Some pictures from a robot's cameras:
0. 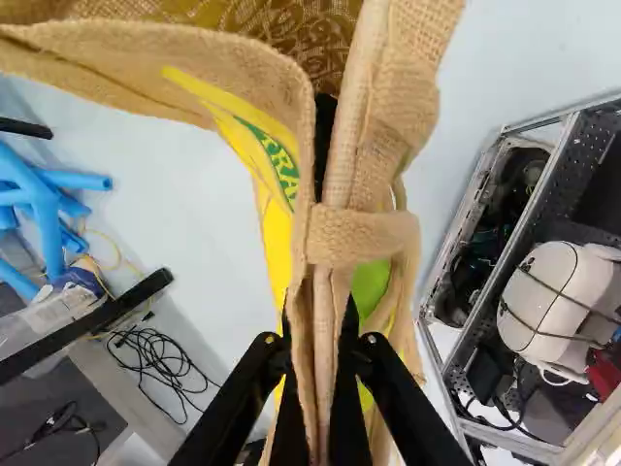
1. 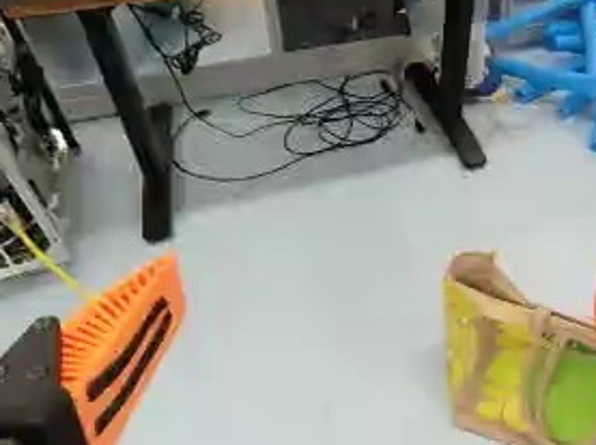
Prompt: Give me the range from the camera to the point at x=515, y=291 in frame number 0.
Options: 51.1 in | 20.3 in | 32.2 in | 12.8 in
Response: 12.8 in

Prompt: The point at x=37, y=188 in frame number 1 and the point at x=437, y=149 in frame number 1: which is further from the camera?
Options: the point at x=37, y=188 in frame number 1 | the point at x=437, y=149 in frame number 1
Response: the point at x=437, y=149 in frame number 1

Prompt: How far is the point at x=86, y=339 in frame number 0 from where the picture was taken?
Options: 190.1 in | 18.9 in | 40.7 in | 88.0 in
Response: 40.7 in

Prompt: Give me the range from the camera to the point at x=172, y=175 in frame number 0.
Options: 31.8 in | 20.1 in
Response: 31.8 in

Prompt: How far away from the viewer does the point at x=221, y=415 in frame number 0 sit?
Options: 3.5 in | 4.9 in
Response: 3.5 in

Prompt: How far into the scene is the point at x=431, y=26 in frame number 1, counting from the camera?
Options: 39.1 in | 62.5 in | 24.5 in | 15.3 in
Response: 62.5 in

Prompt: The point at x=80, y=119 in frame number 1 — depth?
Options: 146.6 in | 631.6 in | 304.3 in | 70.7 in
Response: 70.7 in

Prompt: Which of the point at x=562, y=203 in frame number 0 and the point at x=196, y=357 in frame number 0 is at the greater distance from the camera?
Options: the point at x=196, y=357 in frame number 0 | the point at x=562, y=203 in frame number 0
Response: the point at x=196, y=357 in frame number 0

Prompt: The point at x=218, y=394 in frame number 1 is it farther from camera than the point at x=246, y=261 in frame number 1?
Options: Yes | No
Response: No

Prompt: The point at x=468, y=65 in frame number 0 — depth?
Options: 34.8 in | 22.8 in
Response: 22.8 in

